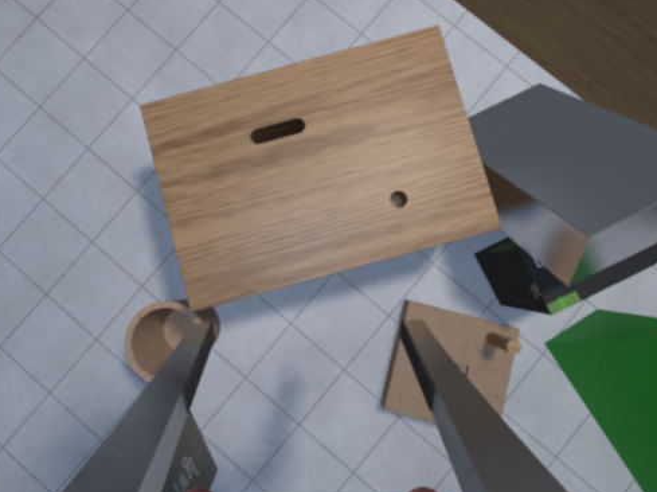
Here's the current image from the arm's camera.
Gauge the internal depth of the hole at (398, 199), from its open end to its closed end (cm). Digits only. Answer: 1.0
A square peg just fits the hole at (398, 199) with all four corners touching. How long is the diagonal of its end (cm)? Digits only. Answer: 0.9
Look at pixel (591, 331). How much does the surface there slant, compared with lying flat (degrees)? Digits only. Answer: 90
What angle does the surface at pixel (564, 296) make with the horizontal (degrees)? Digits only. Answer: 0
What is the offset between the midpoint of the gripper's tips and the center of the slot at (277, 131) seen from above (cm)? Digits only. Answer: 8.9
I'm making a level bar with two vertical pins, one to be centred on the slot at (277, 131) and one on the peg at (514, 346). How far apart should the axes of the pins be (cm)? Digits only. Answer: 17.7
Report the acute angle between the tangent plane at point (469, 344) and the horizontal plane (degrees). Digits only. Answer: 0
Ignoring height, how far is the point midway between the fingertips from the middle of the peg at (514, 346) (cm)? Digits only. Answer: 12.5
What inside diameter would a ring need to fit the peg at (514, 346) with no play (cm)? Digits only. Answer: 0.8
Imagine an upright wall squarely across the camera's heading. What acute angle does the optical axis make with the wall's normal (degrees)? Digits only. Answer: 84
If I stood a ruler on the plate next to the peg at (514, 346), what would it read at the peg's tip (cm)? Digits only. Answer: 2.4
